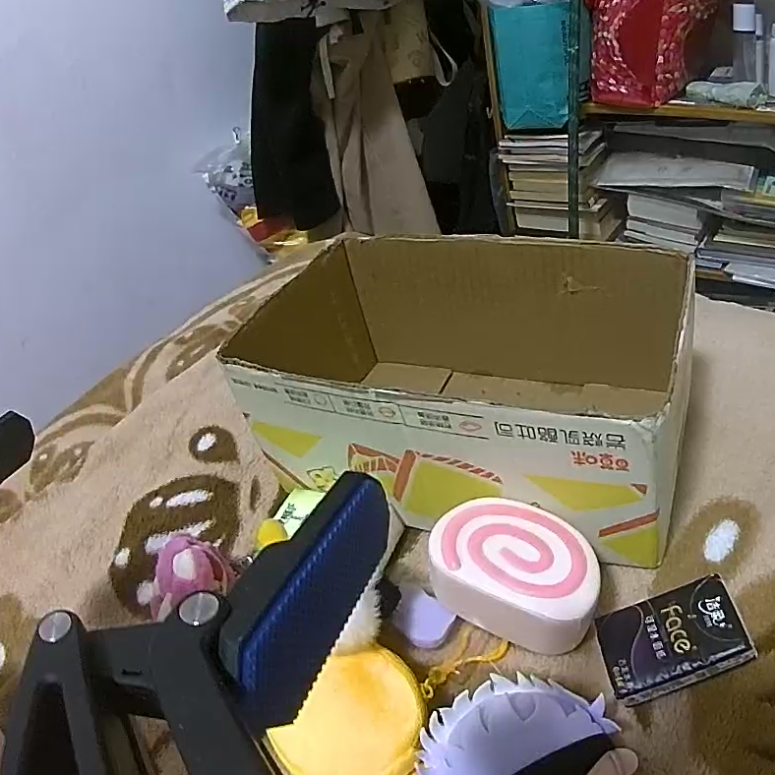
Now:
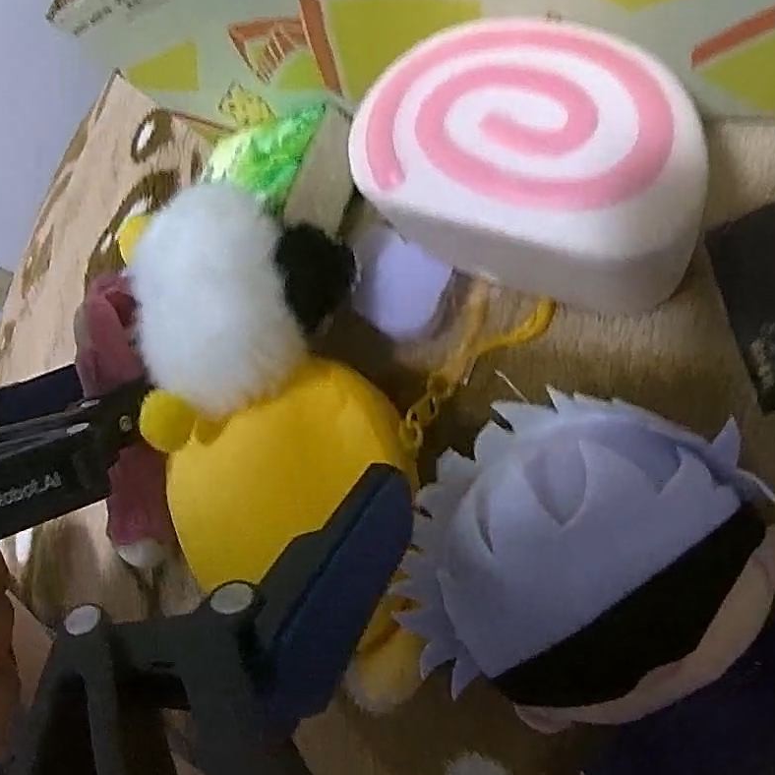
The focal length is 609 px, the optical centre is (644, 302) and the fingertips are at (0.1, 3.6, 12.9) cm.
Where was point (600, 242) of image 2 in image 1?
[547, 612]
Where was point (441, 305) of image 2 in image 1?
[447, 632]
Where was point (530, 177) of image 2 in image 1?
[518, 579]
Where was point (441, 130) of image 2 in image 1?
[480, 549]
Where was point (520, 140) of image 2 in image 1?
[516, 562]
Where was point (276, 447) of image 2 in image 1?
[345, 681]
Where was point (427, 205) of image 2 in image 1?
[469, 580]
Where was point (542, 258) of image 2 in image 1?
[518, 614]
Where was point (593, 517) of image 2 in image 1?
[536, 720]
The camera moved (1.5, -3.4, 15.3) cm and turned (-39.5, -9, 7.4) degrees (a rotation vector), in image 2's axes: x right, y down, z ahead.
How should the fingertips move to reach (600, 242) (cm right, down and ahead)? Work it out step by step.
In image 1: (547, 612)
Lens distortion: too large to triangulate
Estimated depth: about 11.5 cm
Right of the camera = (x - centre x) * depth / focal length = (600 - 644) * 11.5 / 609 = -0.8 cm
Down from the camera = (y - centre y) * depth / focal length = (242 - 302) * 11.5 / 609 = -1.1 cm
Offset = (right, down, depth) - fingertips = (-0.8, -1.1, 11.5) - (0.1, 3.6, 12.9) = (-0.9, -4.7, -1.4) cm
Between the fingers? no
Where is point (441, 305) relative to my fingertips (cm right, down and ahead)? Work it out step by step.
In image 1: (447, 632)
Lens distortion: too large to triangulate
Estimated depth: about 16.3 cm
Right of the camera: about -5.7 cm
Down from the camera: about 0.1 cm
Offset = (right, down, depth) - fingertips = (-5.7, 0.1, 16.3) - (0.1, 3.6, 12.9) = (-5.8, -3.5, 3.4) cm
Between the fingers? no
